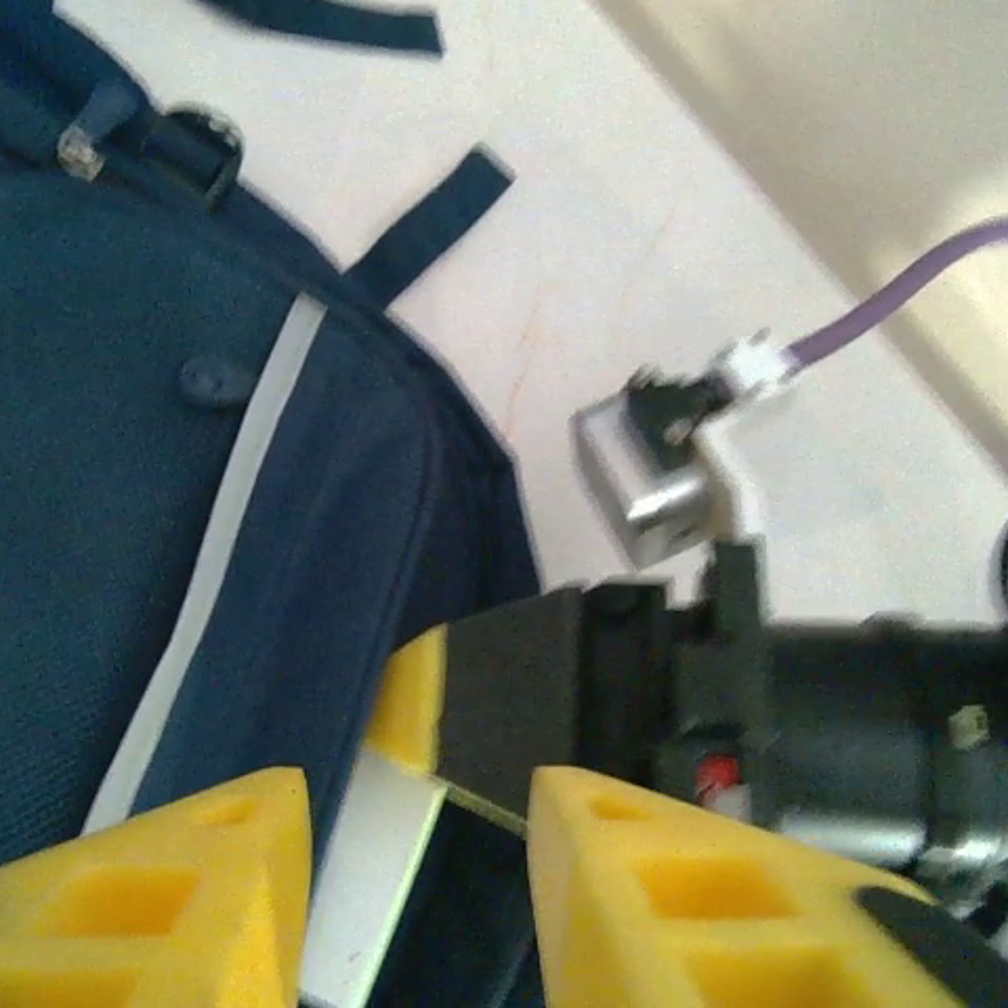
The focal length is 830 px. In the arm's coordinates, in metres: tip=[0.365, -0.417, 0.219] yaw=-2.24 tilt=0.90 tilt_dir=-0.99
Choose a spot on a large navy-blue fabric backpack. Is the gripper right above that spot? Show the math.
Large navy-blue fabric backpack: at (108, 484)
Going straight down, the gripper lands at: (243, 814)
Error right in the image: about -0.039 m
Error up in the image: about 0.076 m
Image right, in the arm's axes = (cos(yaw), sin(yaw)) = (cos(-2.24), sin(-2.24)) = (-0.620, -0.784)
Image up, in the arm's axes = (-sin(yaw), cos(yaw)) = (0.784, -0.620)
Move = error right * image right + error up * image up = -0.039 * (-0.620, -0.784) + 0.076 * (0.784, -0.620) = (0.084, -0.017) m
New position = tip + move = (0.365, -0.417) + (0.084, -0.017) = (0.449, -0.434) m
Length of the move = sqrt(0.084^2 + (-0.017)^2) = 0.086 m
Lined up (within 0.02 m)? 0.086 >= 0.02, so no
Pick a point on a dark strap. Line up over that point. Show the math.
Dark strap: at (463, 198)
Going straight down, the gripper lands at: (243, 814)
Error right in the image: about 0.093 m
Error up in the image: about 0.262 m
Image right, in the arm's axes = (cos(yaw), sin(yaw)) = (cos(-2.24), sin(-2.24)) = (-0.620, -0.784)
Image up, in the arm's axes = (-sin(yaw), cos(yaw)) = (0.784, -0.620)
Move = error right * image right + error up * image up = 0.093 * (-0.620, -0.784) + 0.262 * (0.784, -0.620) = (0.148, -0.235) m
New position = tip + move = (0.365, -0.417) + (0.148, -0.235) = (0.513, -0.652) m
Length of the move = sqrt(0.148^2 + (-0.235)^2) = 0.278 m
Lined up to begin with (within 0.02 m)? 0.278 >= 0.02, so no
